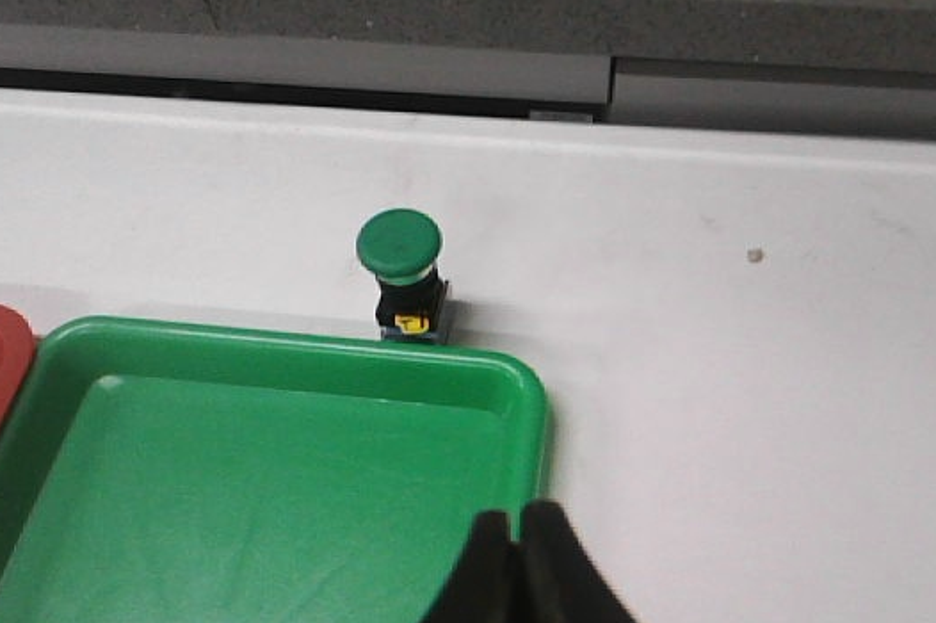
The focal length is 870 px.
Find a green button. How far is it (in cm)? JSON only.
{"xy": [399, 241], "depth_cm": 38.7}
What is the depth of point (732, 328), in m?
0.446
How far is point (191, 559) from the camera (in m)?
0.389
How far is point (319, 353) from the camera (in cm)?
41.6
